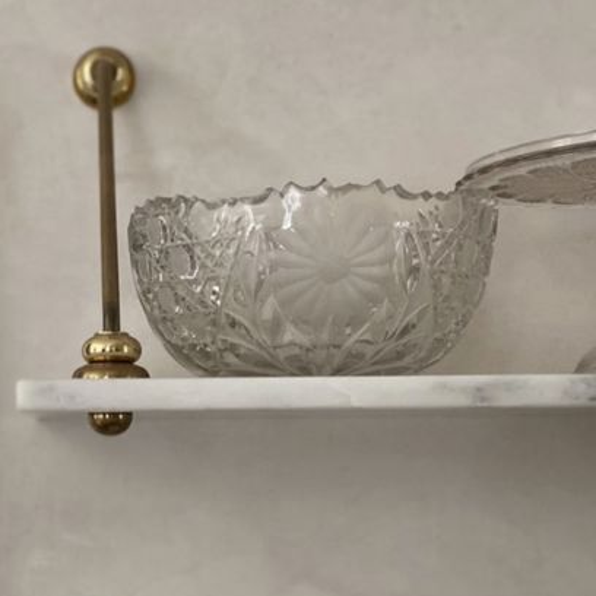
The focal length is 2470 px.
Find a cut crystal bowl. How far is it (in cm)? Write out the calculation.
Position in the image: (314, 278)
Edges: (136, 285), (488, 266)
Apparent span = sqrt((488 - 136)^2 + (285 - 266)^2) = 353 px
Actual span: about 19.2 cm
Depth = focal length * actual span / apparent span = 2470 * 19.2 / 353 = 134.3 cm
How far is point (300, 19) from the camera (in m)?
1.52
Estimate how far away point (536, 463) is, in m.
1.51
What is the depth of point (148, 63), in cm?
152.0
